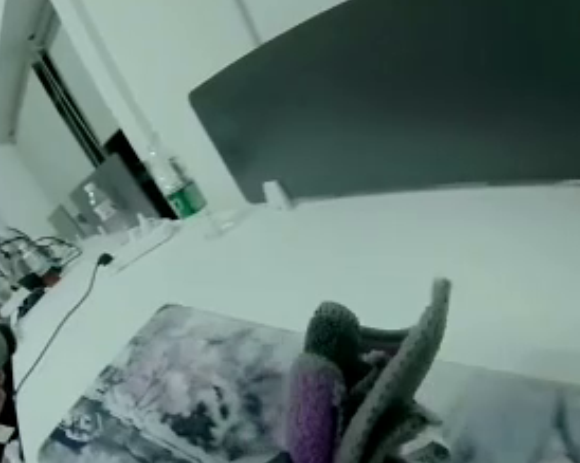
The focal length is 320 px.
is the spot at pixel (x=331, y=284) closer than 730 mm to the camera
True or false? true
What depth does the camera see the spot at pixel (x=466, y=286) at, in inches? 9.7
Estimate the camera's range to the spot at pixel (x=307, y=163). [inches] 19.8
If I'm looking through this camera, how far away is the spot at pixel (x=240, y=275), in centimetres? 45.3
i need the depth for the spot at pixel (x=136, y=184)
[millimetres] 919
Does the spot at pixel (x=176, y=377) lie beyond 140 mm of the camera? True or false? true
